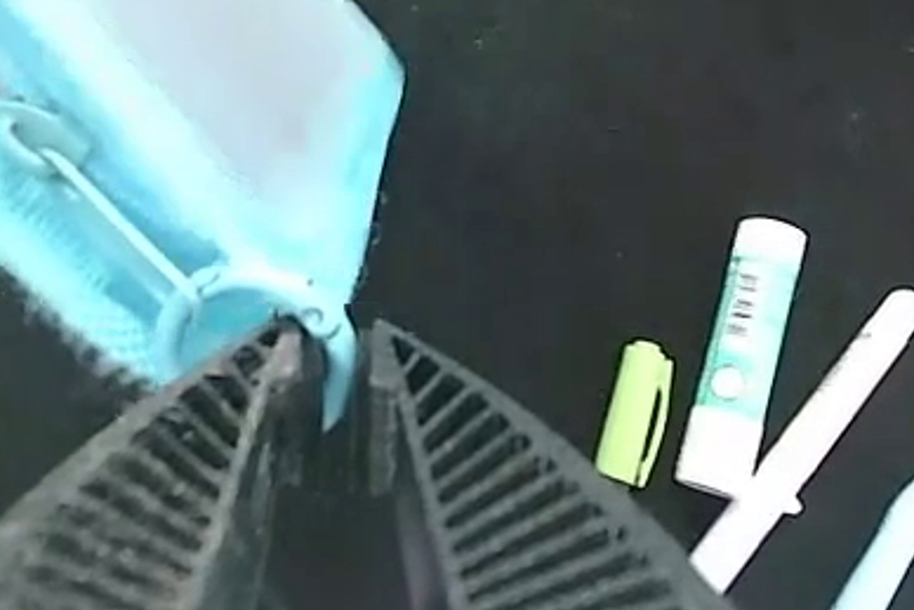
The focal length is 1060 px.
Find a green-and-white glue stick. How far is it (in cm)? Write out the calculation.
Position in the image: (740, 356)
Opposite edges: (709, 493), (777, 219)
Apparent size = sqrt((777 - 709)^2 + (493 - 219)^2) = 282 px
True size ≈ 8.3 cm
Depth = focal length * true size / apparent size = 1060 * 8.3 / 282 = 31.2 cm
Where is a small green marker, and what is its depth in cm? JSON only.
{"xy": [637, 415], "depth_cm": 30.9}
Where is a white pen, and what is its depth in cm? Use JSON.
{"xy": [823, 439], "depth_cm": 31.4}
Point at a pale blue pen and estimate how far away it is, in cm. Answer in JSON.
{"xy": [875, 582], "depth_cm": 30.9}
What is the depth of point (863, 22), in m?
0.350
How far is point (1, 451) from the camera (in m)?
0.290
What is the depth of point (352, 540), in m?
0.296
